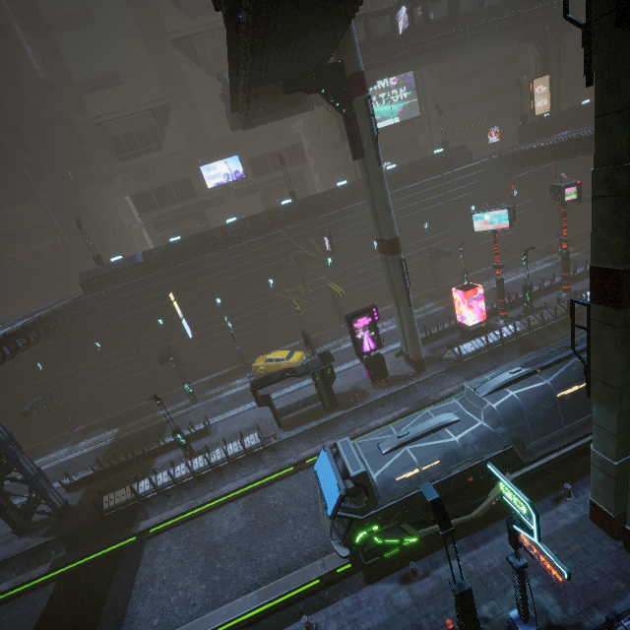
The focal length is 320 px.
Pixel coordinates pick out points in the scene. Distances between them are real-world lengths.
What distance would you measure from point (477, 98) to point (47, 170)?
5704 centimetres

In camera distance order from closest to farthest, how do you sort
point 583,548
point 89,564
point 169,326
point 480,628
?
point 480,628, point 583,548, point 89,564, point 169,326

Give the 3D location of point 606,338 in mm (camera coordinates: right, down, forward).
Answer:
(8115, 643, 8758)

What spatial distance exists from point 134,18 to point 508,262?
51.6 m

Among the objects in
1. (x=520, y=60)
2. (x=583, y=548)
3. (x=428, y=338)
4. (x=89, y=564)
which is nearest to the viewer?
(x=583, y=548)

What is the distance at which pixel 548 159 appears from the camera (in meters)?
30.0

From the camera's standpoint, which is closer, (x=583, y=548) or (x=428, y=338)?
(x=583, y=548)

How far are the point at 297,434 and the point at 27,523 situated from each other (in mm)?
18265

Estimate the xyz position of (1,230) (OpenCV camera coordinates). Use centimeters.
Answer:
(-3816, -1024, 3834)

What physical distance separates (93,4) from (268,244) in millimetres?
33886

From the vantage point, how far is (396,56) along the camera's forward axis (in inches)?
1189

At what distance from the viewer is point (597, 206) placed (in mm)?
7777

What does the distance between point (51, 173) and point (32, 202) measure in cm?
412

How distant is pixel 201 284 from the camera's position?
1229 inches

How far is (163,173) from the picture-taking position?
40781 millimetres

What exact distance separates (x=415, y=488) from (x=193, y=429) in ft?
62.1

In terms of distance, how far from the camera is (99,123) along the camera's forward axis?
3816 cm

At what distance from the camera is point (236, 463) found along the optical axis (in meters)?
20.8

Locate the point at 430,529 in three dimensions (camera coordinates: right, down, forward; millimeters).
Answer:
(4676, 8655, 12734)

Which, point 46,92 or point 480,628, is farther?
point 46,92

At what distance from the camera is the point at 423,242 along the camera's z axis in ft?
116

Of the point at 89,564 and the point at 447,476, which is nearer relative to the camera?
the point at 447,476

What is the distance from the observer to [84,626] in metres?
15.1
